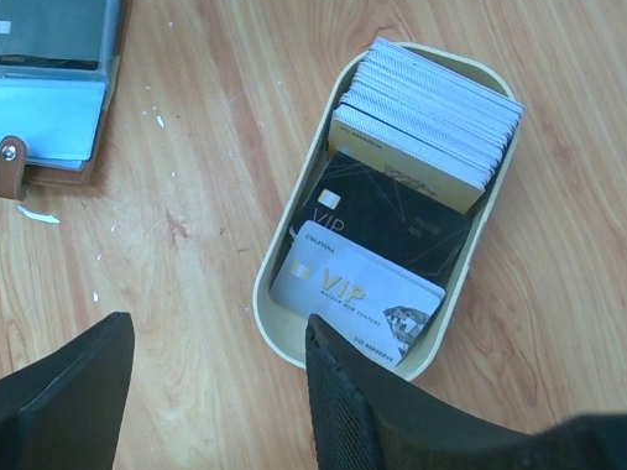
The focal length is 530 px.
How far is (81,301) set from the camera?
13.19 inches

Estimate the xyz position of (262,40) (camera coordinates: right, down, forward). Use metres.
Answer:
(-0.035, -0.131, 0.361)

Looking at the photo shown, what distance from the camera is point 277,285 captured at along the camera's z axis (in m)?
0.321

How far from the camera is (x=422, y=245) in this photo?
309 millimetres

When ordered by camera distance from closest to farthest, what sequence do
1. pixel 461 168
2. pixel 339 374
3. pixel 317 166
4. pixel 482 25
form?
pixel 339 374
pixel 461 168
pixel 317 166
pixel 482 25

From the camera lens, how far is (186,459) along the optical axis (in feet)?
1.045

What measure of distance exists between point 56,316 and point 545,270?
0.308m

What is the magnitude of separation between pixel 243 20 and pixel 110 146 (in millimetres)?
124

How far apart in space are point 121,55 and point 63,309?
0.181 m

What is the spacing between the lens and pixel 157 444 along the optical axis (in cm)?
32.0

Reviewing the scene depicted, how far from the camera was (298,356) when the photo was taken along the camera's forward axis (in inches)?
11.74

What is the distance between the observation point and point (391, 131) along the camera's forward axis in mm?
287

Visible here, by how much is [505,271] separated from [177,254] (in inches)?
7.92

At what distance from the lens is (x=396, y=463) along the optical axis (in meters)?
0.063

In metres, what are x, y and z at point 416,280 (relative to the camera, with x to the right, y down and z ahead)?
(0.055, 0.025, 0.301)

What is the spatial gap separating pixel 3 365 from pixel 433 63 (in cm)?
32.5

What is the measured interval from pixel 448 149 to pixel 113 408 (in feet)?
0.720

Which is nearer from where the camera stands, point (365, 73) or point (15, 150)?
point (365, 73)

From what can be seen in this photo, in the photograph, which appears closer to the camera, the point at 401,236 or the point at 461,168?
the point at 461,168

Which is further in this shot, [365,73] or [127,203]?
[127,203]

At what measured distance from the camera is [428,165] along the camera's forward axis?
0.934 ft

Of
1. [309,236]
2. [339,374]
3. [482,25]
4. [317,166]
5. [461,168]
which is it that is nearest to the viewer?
[339,374]

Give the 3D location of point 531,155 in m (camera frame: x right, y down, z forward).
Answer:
(0.129, -0.048, 0.345)
